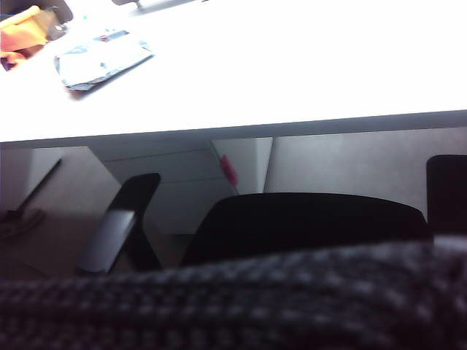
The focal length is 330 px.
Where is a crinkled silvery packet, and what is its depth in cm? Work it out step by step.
Location: (103, 59)
Opposite edges: (60, 78), (138, 39)
Apparent size = √((138 - 60)² + (78 - 39)²) = 87 px
Actual size ≈ 21.2 cm
Depth = focal length · actual size / apparent size = 330 · 21.2 / 87 = 80.4 cm
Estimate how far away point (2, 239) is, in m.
2.016
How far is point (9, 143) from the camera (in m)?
0.745
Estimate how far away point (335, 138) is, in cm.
147.9
